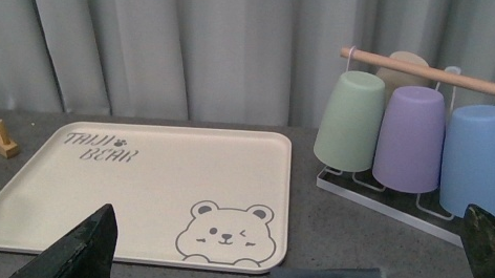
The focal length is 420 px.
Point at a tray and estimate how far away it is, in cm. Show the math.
Position in the image: (153, 180)
Endpoints: (4, 186), (289, 204)
Size in pixels = sqrt((289 - 4)^2 + (204 - 186)^2) = 286 px
Real size: about 38.1 cm
Distance from the camera = focal length * real size / size in pixels = 420 * 38.1 / 286 = 56.0 cm
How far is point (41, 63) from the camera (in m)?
0.70
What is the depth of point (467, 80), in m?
0.46
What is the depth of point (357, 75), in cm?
49.2
